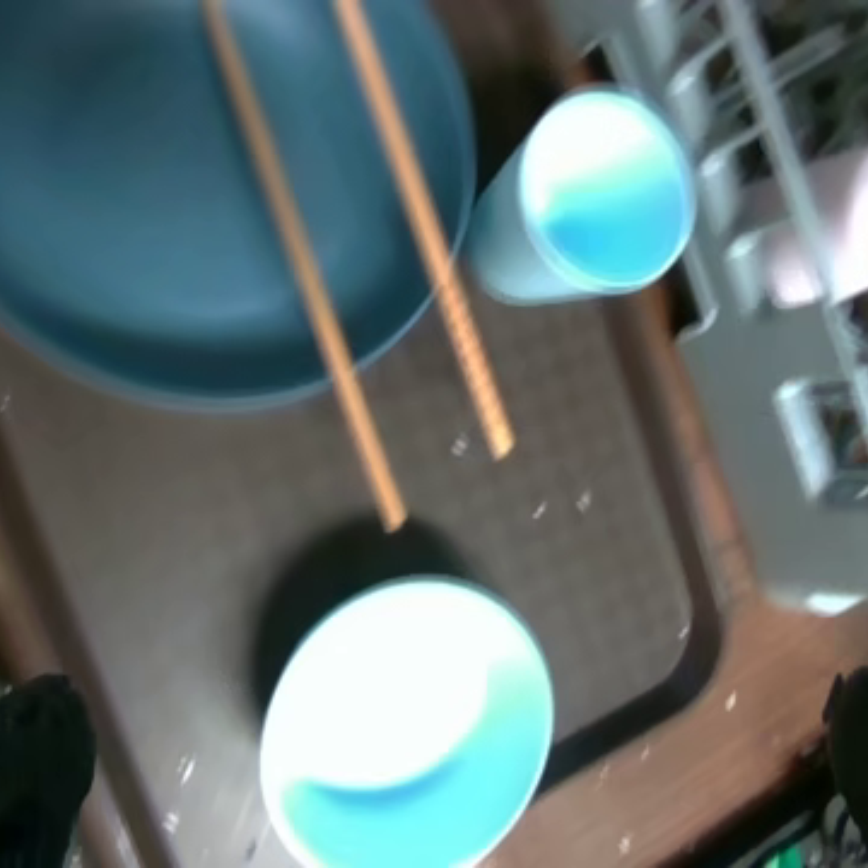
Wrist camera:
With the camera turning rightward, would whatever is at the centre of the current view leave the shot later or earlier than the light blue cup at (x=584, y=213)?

earlier

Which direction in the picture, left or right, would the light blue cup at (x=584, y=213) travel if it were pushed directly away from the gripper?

right

